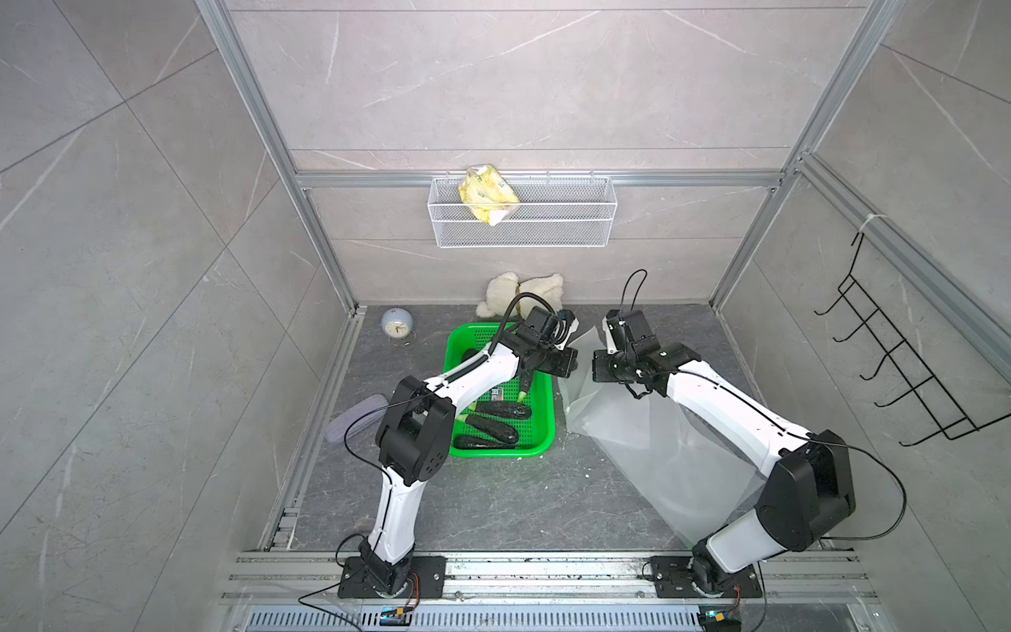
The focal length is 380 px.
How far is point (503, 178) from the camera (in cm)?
90.5
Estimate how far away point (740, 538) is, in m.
0.574
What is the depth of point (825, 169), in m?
0.832
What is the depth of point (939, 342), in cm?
63.2
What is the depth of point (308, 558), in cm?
78.8
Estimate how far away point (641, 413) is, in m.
0.968
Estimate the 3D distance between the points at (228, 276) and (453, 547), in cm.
70.2
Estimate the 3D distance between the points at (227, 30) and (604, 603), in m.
1.275
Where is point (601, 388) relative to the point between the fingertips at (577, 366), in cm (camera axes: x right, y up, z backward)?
3.9, -4.2, 8.0
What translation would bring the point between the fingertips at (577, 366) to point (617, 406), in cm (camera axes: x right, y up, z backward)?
11.0, -10.6, -5.5
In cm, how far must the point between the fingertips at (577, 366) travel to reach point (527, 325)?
22.7
